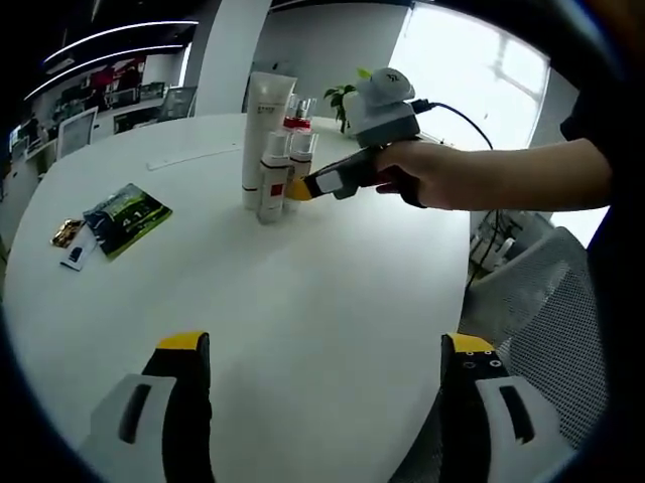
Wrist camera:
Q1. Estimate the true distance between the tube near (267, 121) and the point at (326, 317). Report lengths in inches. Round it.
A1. About 9 inches

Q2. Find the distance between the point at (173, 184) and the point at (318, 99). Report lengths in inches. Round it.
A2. About 110 inches

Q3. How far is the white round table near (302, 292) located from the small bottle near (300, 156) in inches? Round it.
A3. About 6 inches

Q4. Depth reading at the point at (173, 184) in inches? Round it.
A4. About 11 inches

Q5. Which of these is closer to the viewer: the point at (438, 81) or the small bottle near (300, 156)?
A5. The small bottle near (300, 156)

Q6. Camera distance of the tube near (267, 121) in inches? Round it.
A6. About 9 inches

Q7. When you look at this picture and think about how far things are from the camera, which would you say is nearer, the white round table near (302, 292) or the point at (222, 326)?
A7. The point at (222, 326)

